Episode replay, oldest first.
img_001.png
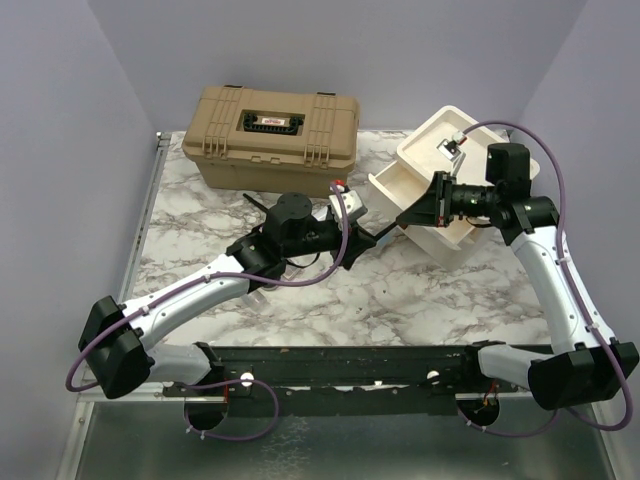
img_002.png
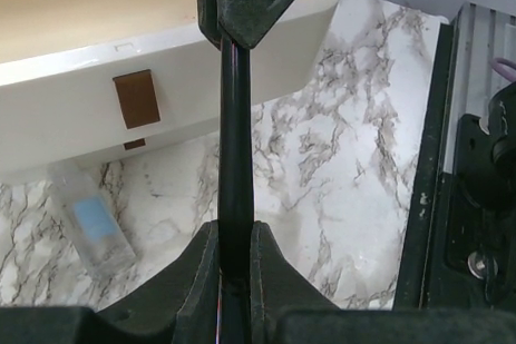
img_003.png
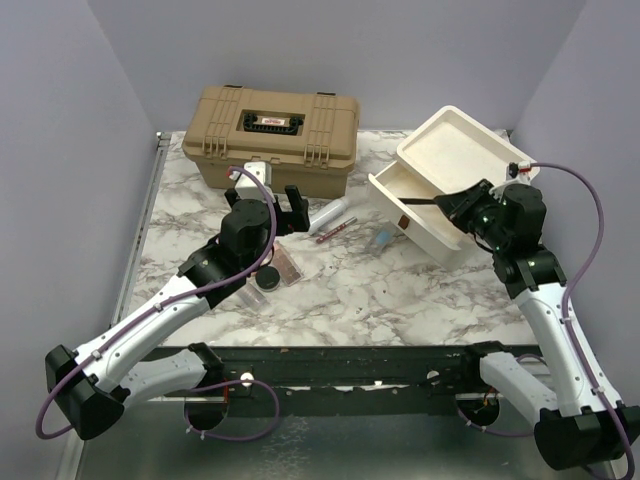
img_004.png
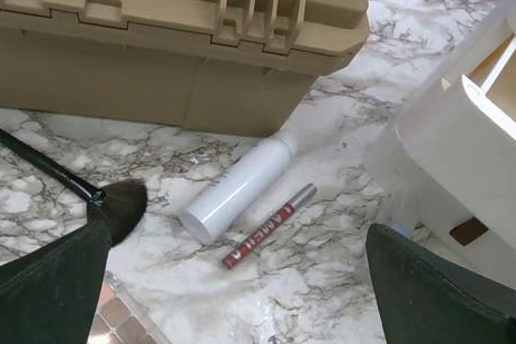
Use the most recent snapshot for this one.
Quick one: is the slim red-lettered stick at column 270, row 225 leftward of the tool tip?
No
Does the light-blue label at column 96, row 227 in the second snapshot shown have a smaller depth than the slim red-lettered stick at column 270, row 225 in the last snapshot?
Yes
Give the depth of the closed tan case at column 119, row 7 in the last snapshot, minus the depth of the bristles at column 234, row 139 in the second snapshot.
157 mm
